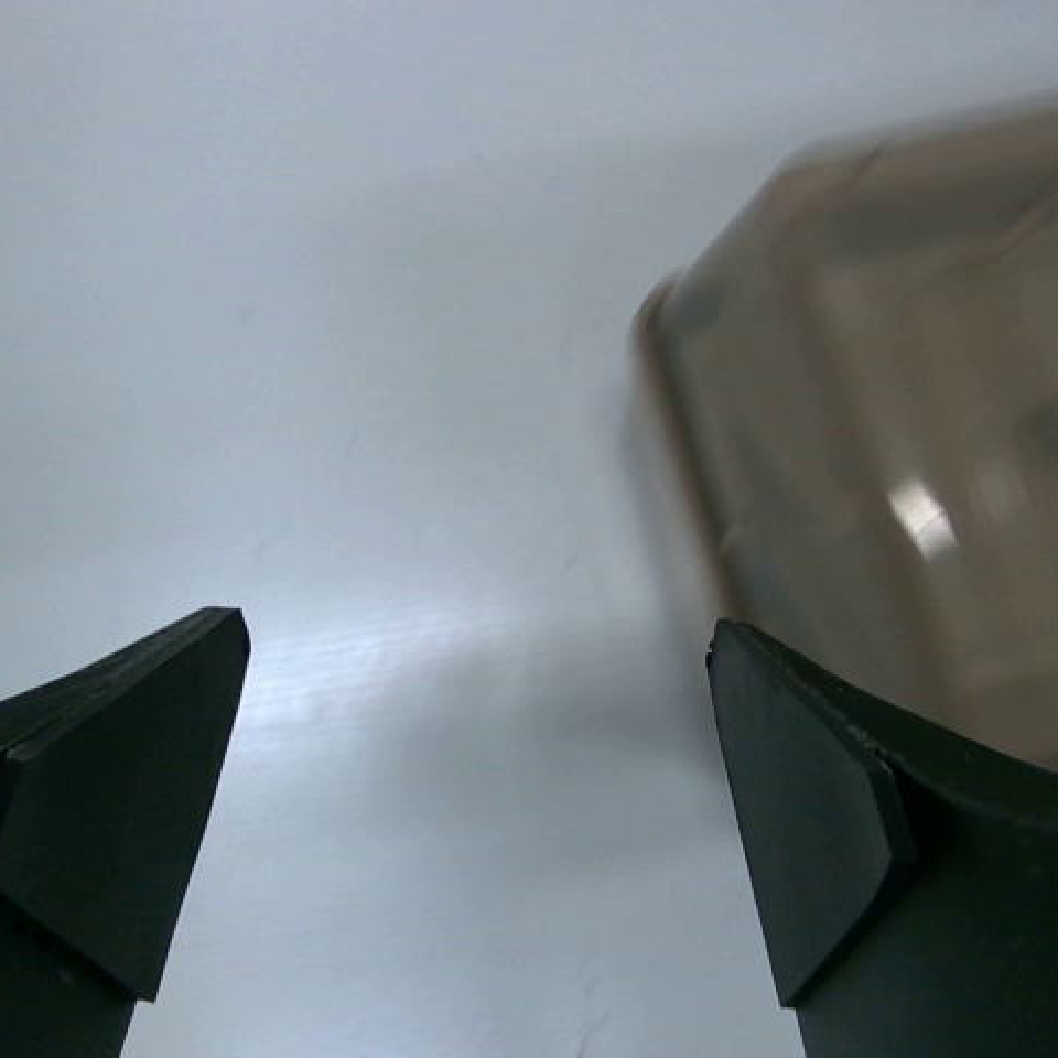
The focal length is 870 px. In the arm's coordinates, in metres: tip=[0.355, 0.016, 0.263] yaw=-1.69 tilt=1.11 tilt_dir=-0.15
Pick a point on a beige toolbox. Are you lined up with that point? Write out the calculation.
Beige toolbox: at (931, 373)
Spot straight below the gripper: (464, 694)
Gap right in the image: about 0.221 m
Gap up in the image: about 0.152 m
Image right, in the arm's axes = (cos(yaw), sin(yaw)) = (cos(-1.69), sin(-1.69)) = (-0.119, -0.993)
Image up, in the arm's axes = (-sin(yaw), cos(yaw)) = (0.993, -0.119)
Move = gap right * image right + gap up * image up = 0.221 * (-0.119, -0.993) + 0.152 * (0.993, -0.119) = (0.125, -0.238) m
Target = tip + move = (0.355, 0.016) + (0.125, -0.238) = (0.480, -0.222) m
Distance to move = sqrt(0.125^2 + (-0.238)^2) = 0.269 m
Lined up (within 0.02 m)? 0.269 >= 0.02, so no
